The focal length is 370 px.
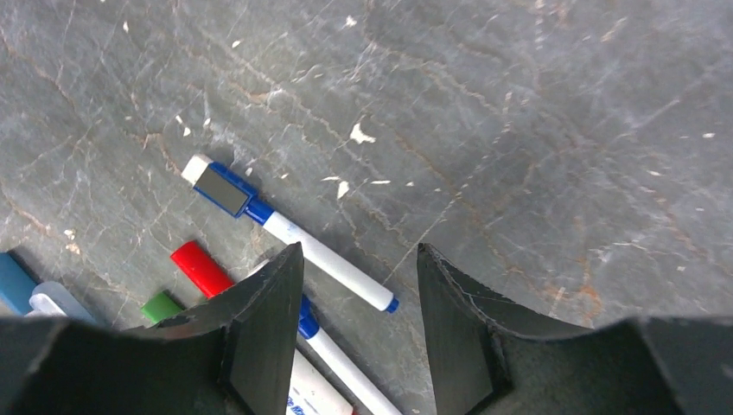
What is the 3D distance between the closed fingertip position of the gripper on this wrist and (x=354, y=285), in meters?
0.027

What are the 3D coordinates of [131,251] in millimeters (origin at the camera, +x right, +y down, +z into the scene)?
(-109, 20, 173)

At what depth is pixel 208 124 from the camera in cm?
16.1

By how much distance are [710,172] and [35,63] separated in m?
0.299

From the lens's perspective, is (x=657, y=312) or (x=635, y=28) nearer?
(x=635, y=28)

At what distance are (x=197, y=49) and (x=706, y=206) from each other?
0.781 feet

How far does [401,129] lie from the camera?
0.163 metres

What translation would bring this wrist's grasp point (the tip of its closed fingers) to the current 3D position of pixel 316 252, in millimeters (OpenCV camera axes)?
(-20, 3, 18)

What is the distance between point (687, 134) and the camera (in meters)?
0.165

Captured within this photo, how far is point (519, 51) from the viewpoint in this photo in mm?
156

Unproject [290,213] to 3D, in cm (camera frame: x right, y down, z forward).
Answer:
(-3.4, 0.2, 17.0)

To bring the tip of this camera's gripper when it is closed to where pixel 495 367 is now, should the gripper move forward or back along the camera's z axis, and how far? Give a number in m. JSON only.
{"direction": "back", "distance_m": 0.089}

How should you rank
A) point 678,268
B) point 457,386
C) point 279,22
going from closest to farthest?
point 457,386 → point 279,22 → point 678,268

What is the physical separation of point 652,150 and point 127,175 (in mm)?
235

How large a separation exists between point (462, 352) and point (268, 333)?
1.82 inches

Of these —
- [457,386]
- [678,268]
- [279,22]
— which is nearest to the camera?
[457,386]

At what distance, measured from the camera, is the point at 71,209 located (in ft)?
0.552

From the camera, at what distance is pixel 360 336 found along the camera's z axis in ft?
0.602

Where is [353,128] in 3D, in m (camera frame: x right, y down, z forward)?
(-0.005, -0.035, 0.162)

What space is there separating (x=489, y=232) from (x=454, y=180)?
30 mm

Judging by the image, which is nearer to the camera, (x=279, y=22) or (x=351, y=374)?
(x=279, y=22)

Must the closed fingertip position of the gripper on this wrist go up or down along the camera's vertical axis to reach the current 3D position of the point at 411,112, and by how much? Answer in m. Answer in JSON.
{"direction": "up", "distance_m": 0.058}

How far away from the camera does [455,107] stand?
16.1 centimetres

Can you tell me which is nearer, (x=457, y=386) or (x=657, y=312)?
(x=457, y=386)

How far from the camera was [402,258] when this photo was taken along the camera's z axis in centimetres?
17.5

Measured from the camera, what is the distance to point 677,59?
0.518ft

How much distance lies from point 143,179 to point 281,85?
7.5 cm
